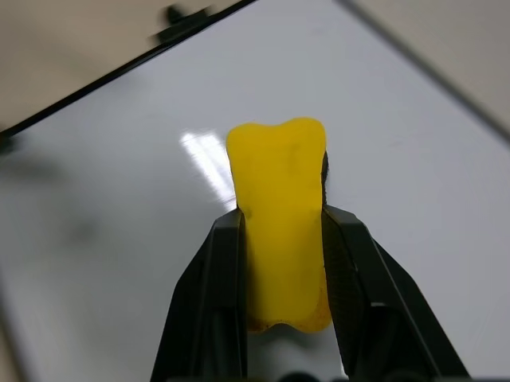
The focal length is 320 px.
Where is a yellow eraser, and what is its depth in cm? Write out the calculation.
Position in the image: (275, 159)
Edge pixels: (275, 125), (281, 322)
Apparent span = √((281 − 275)² + (322 − 125)²) = 197 px
True span ≈ 6.4 cm
Depth = focal length × true span ÷ apparent span = 320 × 6.4 ÷ 197 = 10.4 cm
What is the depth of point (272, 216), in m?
0.098
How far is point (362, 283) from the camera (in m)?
0.065
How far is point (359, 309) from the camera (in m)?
0.064
